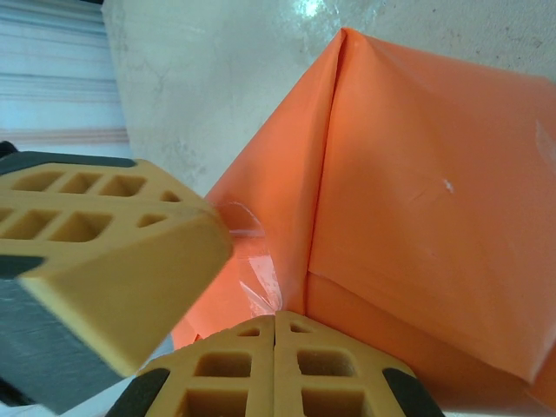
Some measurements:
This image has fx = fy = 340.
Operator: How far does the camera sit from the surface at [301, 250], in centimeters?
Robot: 8.0 cm, roughly.
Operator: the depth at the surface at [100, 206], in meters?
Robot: The camera is 0.081 m from the surface at [100, 206].
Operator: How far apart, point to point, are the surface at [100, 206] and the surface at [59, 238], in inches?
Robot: That's roughly 0.4 in.
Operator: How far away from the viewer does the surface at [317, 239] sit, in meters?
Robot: I'd say 0.077 m.
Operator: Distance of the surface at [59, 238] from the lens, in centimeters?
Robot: Depth: 7.3 cm.
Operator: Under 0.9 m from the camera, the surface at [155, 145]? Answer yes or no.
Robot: Yes.
